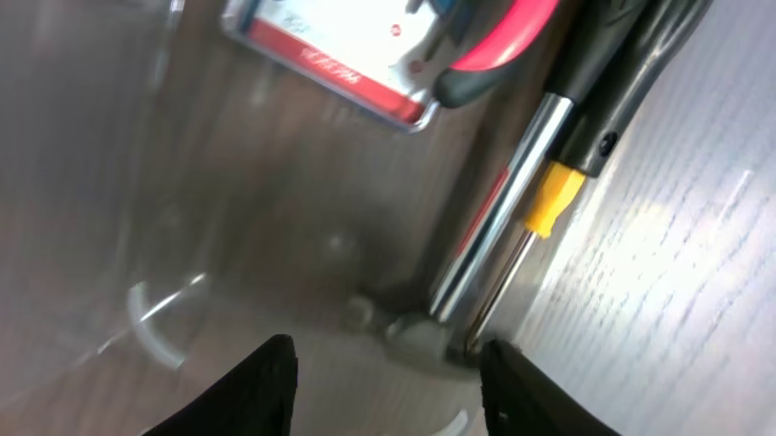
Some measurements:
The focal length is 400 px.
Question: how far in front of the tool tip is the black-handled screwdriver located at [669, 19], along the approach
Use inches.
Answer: 2.1 in

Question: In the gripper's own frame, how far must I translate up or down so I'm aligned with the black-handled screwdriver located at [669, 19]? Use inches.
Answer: up by 2.9 in

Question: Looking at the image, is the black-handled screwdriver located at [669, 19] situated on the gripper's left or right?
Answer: right

